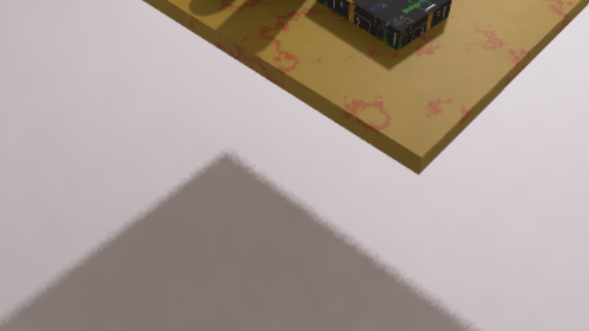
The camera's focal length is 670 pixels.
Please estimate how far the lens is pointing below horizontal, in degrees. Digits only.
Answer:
49
